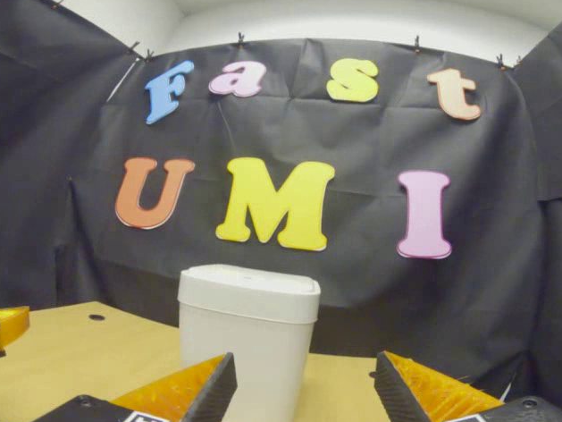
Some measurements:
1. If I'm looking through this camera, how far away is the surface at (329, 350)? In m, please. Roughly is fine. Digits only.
0.75
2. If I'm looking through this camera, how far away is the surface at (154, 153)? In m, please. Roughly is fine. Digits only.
1.02
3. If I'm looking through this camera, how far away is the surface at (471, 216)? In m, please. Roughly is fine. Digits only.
0.73
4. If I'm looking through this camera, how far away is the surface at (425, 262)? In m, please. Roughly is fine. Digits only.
0.74
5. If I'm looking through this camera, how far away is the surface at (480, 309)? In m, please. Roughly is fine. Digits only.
0.66
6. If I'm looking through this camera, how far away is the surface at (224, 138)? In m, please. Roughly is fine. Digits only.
0.98
